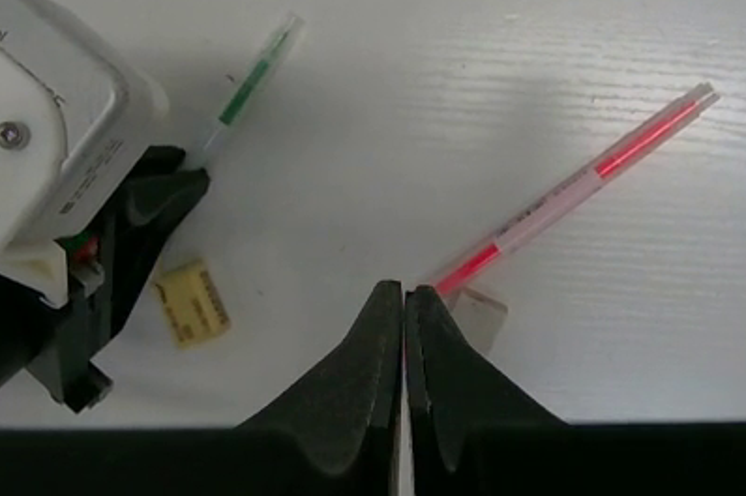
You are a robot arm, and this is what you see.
Q1. In this wrist-cam shot, is the pink pen at (685, 111) on the left or the right side of the fingers? Reply in plain English.
A1. Compared with the jaws, the pink pen at (685, 111) is off to the right.

Q2. How much more must the gripper move forward for its fingers to be level with the green marker at (280, 42)? Reply in plain English.
A2. Looking down the gripper's axis, the fingertips are behind the green marker at (280, 42) by 16.3 cm.

Q3. For the green marker at (280, 42), what's the left/right correction for the gripper? Reply in plain English.
A3. Relative to the jaws, the side-to-side position of the green marker at (280, 42) is 5.1 cm to the left.

